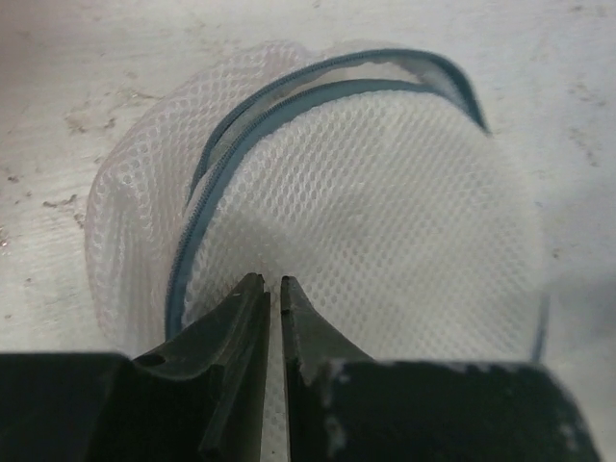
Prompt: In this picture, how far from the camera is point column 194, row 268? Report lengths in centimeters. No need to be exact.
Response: 13

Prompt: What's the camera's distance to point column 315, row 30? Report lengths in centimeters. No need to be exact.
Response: 20

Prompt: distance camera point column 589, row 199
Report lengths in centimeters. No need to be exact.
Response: 26

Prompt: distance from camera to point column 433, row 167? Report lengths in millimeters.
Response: 164

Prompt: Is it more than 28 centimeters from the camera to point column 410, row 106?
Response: No.

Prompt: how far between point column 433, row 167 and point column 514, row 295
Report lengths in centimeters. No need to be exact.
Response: 7

